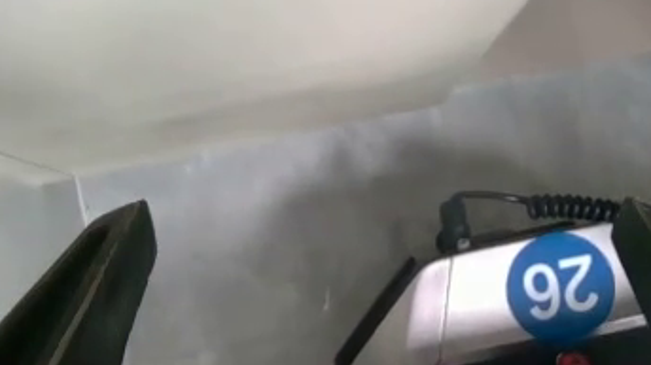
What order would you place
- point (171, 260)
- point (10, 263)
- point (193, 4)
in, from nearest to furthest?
point (193, 4) → point (10, 263) → point (171, 260)

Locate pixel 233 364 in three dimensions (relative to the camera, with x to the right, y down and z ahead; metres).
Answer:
(-0.114, 0.226, 0.754)

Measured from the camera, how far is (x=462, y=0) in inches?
14.94

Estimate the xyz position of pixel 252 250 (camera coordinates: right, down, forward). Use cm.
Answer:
(-8.9, 8.5, 76.5)

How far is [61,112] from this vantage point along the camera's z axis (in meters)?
0.436

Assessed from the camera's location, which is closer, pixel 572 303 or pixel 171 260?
pixel 572 303

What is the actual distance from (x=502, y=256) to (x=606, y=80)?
37.0 cm

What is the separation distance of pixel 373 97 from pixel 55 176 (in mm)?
331

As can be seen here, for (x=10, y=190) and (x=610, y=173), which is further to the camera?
(x=610, y=173)

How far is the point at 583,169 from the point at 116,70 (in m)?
0.604

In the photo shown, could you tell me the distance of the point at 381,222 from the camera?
2.527ft

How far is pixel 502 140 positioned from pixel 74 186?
0.522 m

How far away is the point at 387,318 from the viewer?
1.756 feet

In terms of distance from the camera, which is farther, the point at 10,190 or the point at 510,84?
the point at 510,84

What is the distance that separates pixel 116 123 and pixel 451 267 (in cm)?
30.1

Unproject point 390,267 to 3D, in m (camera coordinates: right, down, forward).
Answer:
(0.082, 0.107, 0.765)

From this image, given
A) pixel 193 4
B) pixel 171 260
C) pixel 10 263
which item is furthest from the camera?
pixel 171 260

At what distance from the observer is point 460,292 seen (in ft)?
1.752

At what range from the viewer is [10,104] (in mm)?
398

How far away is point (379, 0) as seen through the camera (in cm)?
35.4

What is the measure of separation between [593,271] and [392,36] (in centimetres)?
29.0

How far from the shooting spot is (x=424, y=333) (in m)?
0.528

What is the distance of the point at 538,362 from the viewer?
52.9 cm
